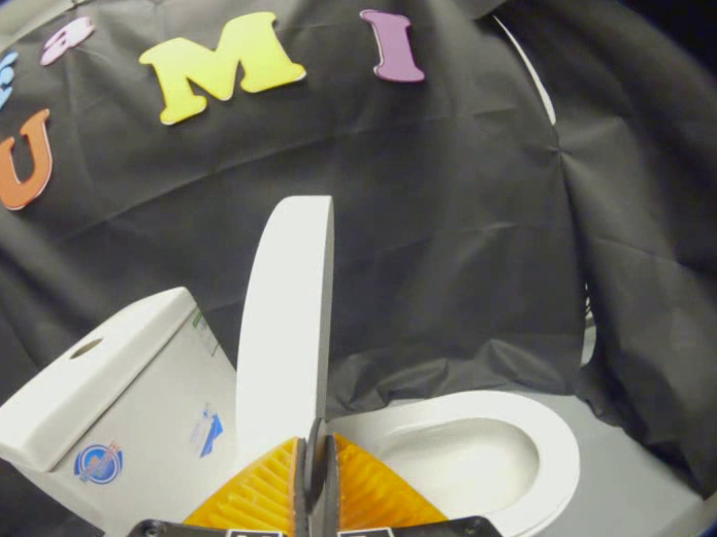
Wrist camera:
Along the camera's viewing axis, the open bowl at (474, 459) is 43 centimeters out.
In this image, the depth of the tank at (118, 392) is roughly 23 centimeters.
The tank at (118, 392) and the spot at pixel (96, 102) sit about 96 centimeters from each other.
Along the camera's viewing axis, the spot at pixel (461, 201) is 96 centimeters out.
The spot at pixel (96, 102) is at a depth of 61 centimeters.
